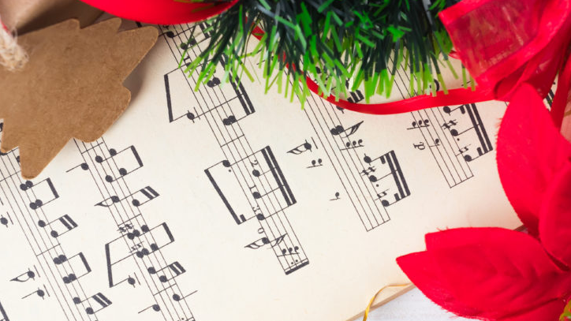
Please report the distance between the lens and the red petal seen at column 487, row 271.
~20.8 cm
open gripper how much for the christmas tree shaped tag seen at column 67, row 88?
~3.6 cm
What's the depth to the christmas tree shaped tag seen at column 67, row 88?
~21.9 cm
